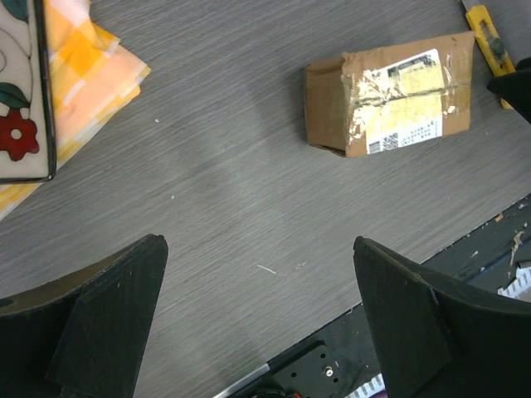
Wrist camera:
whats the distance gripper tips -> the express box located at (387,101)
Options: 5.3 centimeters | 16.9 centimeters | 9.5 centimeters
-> 16.9 centimeters
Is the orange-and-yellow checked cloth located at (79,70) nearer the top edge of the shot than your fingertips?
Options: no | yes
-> yes
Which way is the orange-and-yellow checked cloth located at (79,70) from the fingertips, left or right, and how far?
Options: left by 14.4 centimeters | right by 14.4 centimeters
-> left by 14.4 centimeters
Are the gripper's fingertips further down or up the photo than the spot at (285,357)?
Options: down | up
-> up
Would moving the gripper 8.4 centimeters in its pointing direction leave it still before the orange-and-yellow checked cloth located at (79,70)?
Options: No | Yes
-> Yes
